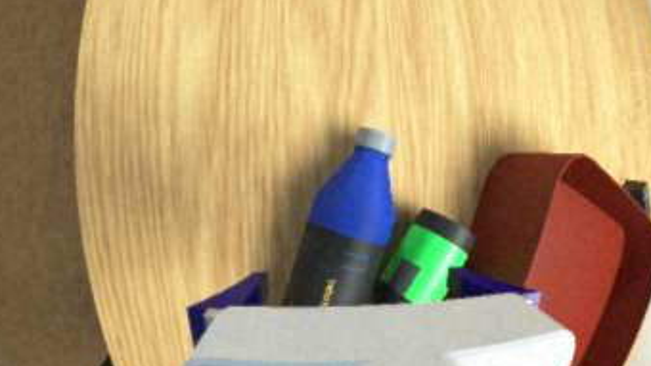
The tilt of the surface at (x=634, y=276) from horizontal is 90 degrees.
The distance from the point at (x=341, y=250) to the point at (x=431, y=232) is 7.6 centimeters.
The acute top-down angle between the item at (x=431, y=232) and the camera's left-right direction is 58 degrees.
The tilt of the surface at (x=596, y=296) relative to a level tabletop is 1 degree.
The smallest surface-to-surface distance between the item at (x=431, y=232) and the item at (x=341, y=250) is 1.1 centimeters.
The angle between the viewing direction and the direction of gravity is 14 degrees.
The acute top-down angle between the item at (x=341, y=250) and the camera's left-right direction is 72 degrees.
